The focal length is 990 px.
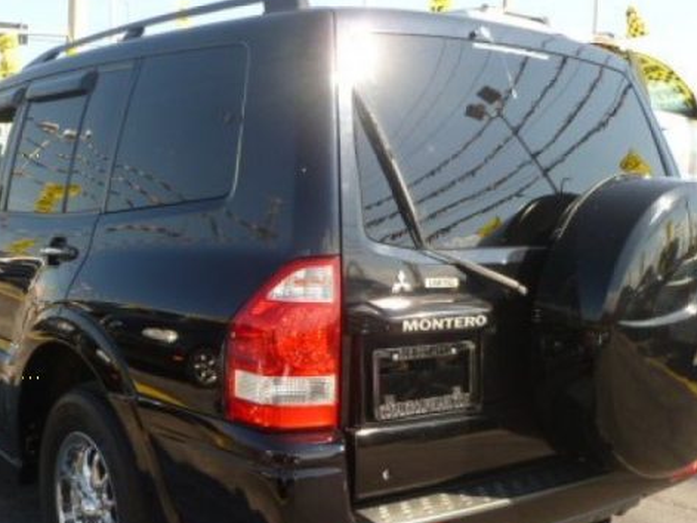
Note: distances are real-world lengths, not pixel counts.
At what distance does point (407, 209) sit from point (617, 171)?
1.06 meters

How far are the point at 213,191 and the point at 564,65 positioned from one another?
130 cm

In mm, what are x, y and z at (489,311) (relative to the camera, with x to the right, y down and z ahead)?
(395, 142, 2793)

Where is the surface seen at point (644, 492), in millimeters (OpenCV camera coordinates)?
(933, 729, 3126)

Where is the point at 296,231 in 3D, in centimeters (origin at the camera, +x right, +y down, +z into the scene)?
(-13, -8, 255)

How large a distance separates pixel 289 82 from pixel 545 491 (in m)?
1.35

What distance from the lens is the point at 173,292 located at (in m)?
2.77

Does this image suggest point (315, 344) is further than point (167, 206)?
No

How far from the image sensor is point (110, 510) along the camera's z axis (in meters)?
3.18

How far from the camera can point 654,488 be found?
3143 millimetres

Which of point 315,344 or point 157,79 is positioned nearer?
point 315,344

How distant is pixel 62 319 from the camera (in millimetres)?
3227

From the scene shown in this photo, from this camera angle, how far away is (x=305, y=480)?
2.44 metres

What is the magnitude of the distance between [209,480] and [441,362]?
2.32 feet

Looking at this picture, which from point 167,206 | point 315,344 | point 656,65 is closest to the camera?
point 315,344

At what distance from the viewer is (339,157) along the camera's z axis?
2615 millimetres

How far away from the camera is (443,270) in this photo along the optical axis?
2.70 meters

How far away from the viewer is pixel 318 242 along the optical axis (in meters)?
2.53

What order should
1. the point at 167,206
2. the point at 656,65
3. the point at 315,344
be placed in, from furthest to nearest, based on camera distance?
1. the point at 656,65
2. the point at 167,206
3. the point at 315,344

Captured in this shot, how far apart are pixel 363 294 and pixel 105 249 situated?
3.34 ft

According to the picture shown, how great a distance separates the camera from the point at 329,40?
108 inches

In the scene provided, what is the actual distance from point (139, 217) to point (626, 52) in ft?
23.6

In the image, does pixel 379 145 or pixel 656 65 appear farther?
pixel 656 65
